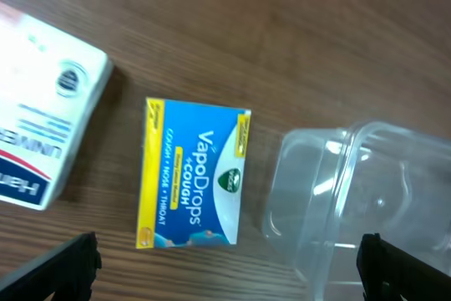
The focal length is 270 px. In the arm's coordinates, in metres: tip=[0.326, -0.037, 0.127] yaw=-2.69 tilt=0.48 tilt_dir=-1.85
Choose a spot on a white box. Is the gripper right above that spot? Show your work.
White box: pixel (19, 109)
Where the gripper would land: (178, 180)
Error right in the image ≈ -0.094 m
Error up in the image ≈ 0.050 m
Image right, in the arm's axes = (cos(yaw), sin(yaw)) = (cos(-2.69), sin(-2.69)) = (-0.900, -0.436)
Image up, in the arm's axes = (-sin(yaw), cos(yaw)) = (0.436, -0.900)
Move = error right × image right + error up × image up = -0.094 × (-0.900, -0.436) + 0.050 × (0.436, -0.900) = (0.106, -0.004) m
New position = tip + move = (0.326, -0.037) + (0.106, -0.004) = (0.432, -0.041) m
Distance to move = √(0.106² + (-0.004)²) = 0.106 m
Lined up (within 0.02 m)? 0.106 ≥ 0.02, so no
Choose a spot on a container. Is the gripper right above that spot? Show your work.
Container: pixel (362, 192)
Where the gripper would land: (178, 180)
Error right in the image ≈ 0.207 m
Error up in the image ≈ -0.032 m
Image right, in the arm's axes = (cos(yaw), sin(yaw)) = (cos(-2.69), sin(-2.69)) = (-0.900, -0.436)
Image up, in the arm's axes = (-sin(yaw), cos(yaw)) = (0.436, -0.900)
Move = error right × image right + error up × image up = 0.207 × (-0.900, -0.436) + (-0.032) × (0.436, -0.900) = (-0.200, -0.061) m
New position = tip + move = (0.326, -0.037) + (-0.200, -0.061) = (0.126, -0.098) m
Distance to move = √((-0.200)² + (-0.061)²) = 0.209 m
Lined up (within 0.02 m)? 0.209 ≥ 0.02, so no
